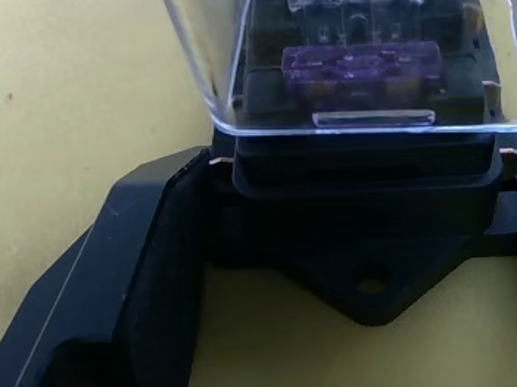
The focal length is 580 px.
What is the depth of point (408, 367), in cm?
8.5
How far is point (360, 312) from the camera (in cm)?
8.7
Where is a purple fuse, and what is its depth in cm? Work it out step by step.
Location: (376, 75)
Opposite edges: (285, 80), (439, 73)
Span in pixels = sqrt((439 - 285)^2 + (80 - 73)^2) = 154 px
Actual span ≈ 1.9 cm
Depth = focal length * actual span / span in pixels = 580 * 1.9 / 154 = 7.2 cm
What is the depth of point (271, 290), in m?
0.091
